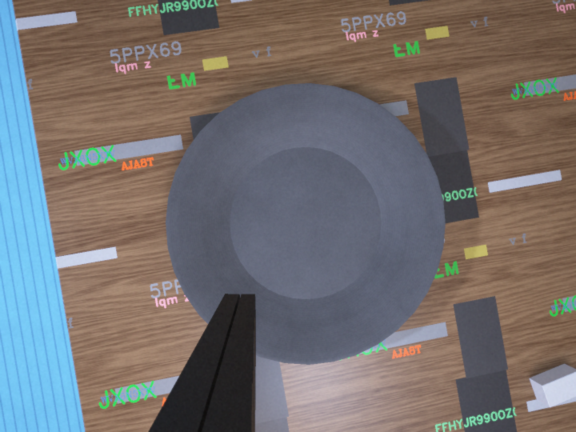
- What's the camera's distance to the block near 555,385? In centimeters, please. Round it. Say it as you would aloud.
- Thirty-two centimetres.
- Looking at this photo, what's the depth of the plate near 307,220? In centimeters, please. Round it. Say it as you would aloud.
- Thirty-two centimetres.
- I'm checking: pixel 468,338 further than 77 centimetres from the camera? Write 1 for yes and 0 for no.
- 0
